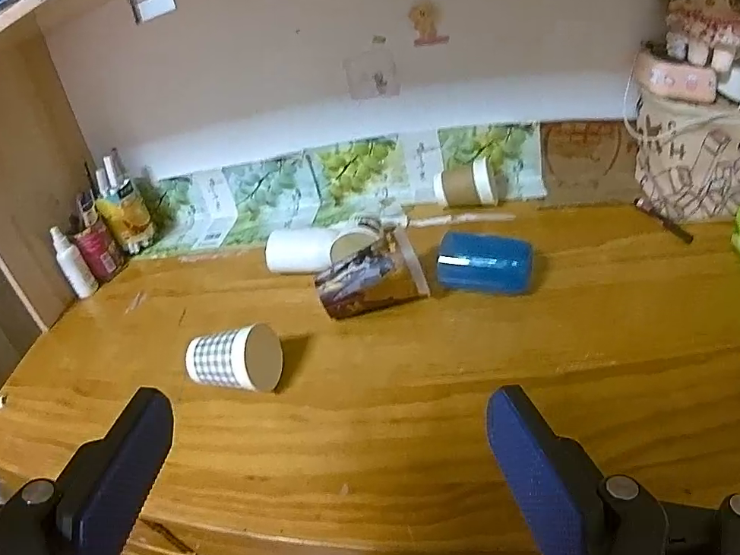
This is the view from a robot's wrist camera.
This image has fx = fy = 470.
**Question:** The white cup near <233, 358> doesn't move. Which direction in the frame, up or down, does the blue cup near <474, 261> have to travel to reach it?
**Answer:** down

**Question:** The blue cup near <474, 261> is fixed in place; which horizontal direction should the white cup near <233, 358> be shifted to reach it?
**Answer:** right

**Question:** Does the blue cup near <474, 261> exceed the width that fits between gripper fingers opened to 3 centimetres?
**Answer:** Yes

